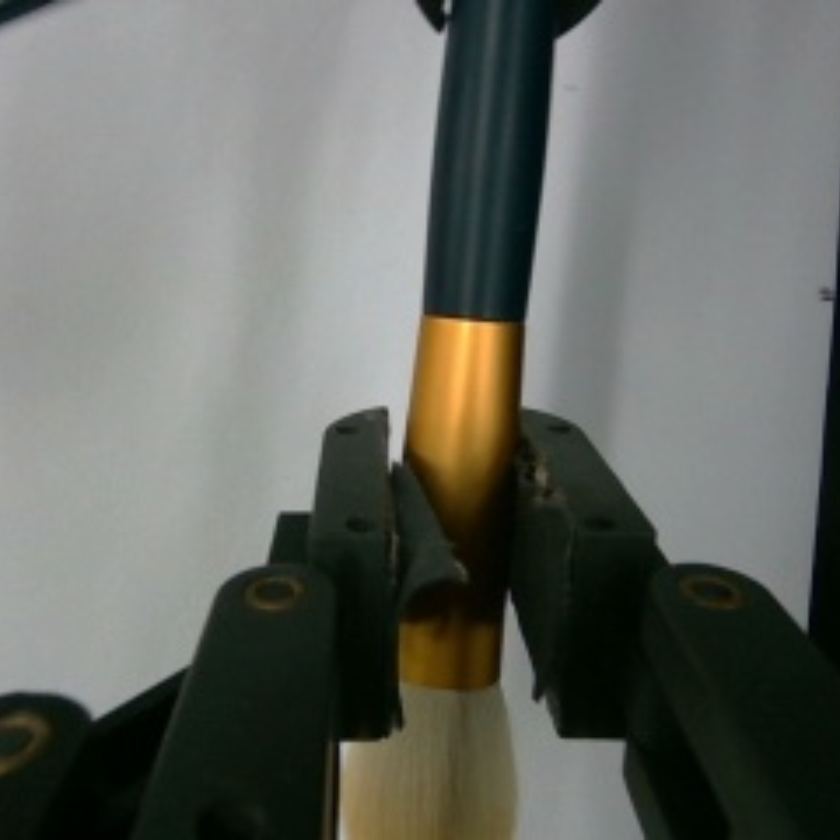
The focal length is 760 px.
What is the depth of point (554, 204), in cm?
17.7
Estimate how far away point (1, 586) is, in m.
0.17
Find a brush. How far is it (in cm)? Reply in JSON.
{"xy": [428, 778], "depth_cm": 9.1}
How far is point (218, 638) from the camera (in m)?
0.06
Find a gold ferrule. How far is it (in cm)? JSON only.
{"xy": [470, 351], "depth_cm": 8.9}
